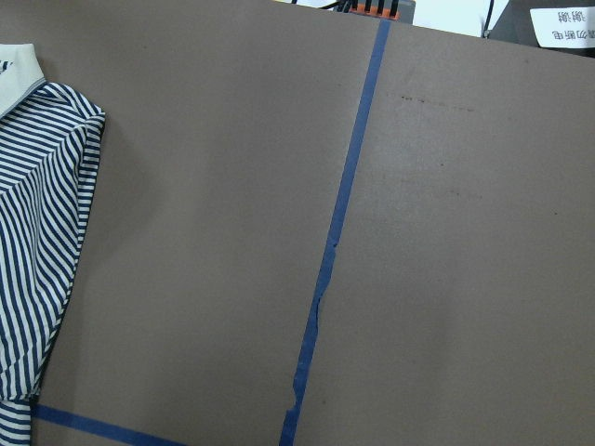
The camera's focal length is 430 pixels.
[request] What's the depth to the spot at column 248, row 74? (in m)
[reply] 0.40 meters
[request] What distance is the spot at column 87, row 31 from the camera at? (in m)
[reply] 0.42 meters
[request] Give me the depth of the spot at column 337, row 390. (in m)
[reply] 0.32 meters
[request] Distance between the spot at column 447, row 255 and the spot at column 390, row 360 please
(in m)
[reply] 0.10 meters
